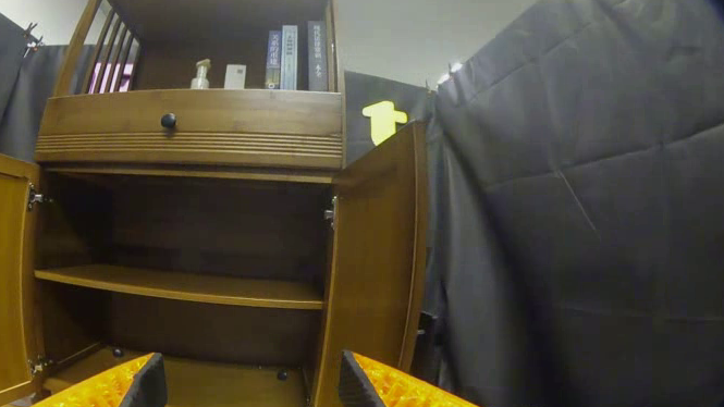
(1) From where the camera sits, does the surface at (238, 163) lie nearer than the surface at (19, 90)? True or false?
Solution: true
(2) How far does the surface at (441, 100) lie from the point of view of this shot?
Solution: approx. 153.8 centimetres
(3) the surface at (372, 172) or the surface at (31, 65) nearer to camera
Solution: the surface at (372, 172)
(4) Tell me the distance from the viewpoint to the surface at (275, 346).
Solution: approx. 83.4 centimetres
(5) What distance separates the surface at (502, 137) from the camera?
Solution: approx. 106.8 centimetres
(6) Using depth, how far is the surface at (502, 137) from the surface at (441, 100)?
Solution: approx. 55.8 centimetres
